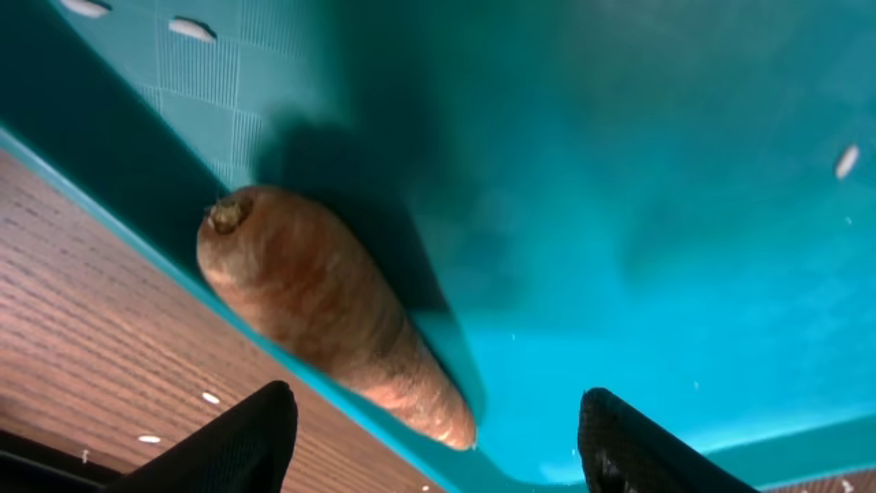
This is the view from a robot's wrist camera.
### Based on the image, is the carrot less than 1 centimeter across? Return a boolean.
false

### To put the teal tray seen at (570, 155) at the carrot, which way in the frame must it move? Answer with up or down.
down

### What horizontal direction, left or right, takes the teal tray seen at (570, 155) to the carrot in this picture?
left

